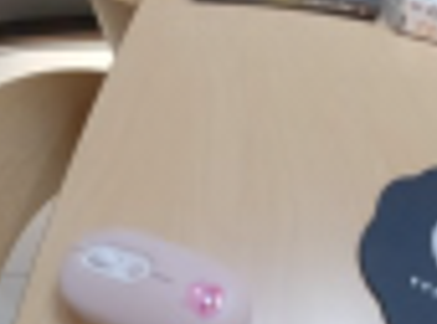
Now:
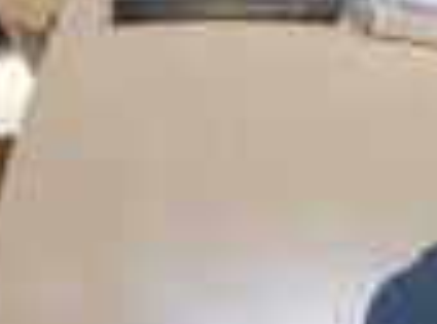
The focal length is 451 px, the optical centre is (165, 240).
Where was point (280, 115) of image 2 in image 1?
[321, 73]
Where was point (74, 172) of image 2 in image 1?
[160, 88]
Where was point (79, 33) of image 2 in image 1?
[165, 4]
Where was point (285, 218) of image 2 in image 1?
[320, 133]
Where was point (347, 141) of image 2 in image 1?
[372, 96]
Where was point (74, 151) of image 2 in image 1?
[160, 76]
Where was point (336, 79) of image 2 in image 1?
[369, 57]
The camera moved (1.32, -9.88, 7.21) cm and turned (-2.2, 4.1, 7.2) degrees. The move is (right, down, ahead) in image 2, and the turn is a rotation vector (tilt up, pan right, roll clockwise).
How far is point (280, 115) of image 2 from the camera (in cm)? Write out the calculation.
In image 1: (321, 73)
Lens distortion: too large to triangulate
Estimated depth ~ 33.2 cm
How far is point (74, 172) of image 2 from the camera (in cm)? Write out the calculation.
In image 1: (160, 88)
Lens distortion: too large to triangulate
Estimated depth ~ 30.3 cm
